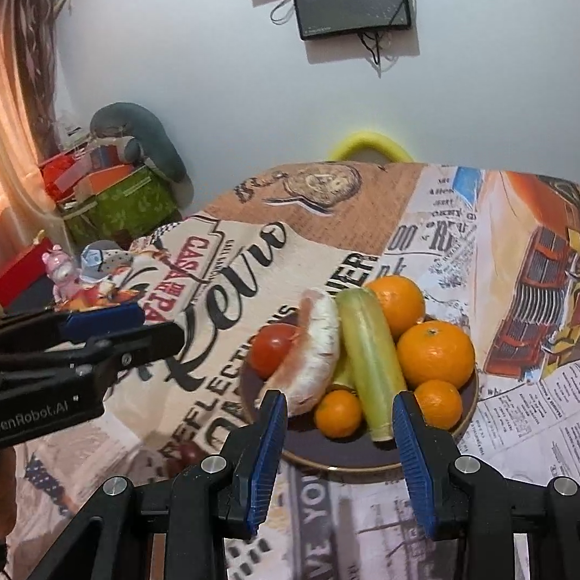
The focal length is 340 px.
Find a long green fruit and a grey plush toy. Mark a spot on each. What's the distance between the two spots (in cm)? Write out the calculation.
Long green fruit: at (368, 362), depth: about 22.5 cm
Grey plush toy: at (139, 133), depth: about 115.0 cm
Offset across the image: about 125.5 cm
Depth offset = 115.0 - 22.5 = 92.5 cm
Straight-line distance = sqrt(offset across the image^2 + depth offset^2) = sqrt(125.5^2 + 92.5^2) = 155.9 cm
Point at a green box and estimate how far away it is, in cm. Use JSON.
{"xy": [122, 204], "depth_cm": 119.5}
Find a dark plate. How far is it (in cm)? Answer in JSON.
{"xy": [347, 452], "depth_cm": 21.6}
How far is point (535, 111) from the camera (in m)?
0.883
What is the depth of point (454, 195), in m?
0.461
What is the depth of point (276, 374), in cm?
24.1
